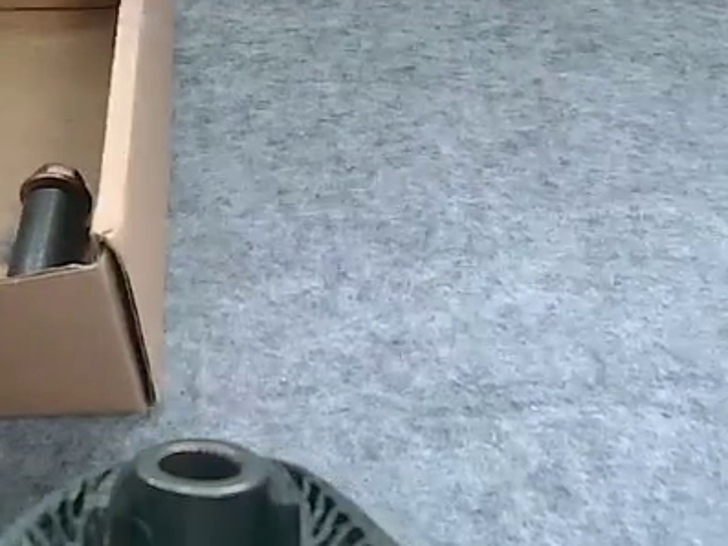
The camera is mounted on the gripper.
- Give the depth of the surface at <195, 339> relative to the camera.
1) 22.0 cm
2) 37.4 cm
- 1
- Checking: how far is the surface at <213, 30> from my camera right now?
1) 117.3 cm
2) 16.1 cm
3) 31.2 cm
4) 60.5 cm
- 3
- What distance is there between the surface at <296, 202> and the surface at <213, 30>?
1) 17.5 cm
2) 9.6 cm
- 2
- How far away from the viewer does the surface at <518, 279> sit?
1) 24.2 cm
2) 49.7 cm
- 1
- distance from camera to the surface at <154, 440>?
1) 28.4 cm
2) 20.1 cm
3) 40.1 cm
- 2
- Judge whether the surface at <666, 32> lies more than 50 cm away from the camera.
1) Yes
2) No
- 2
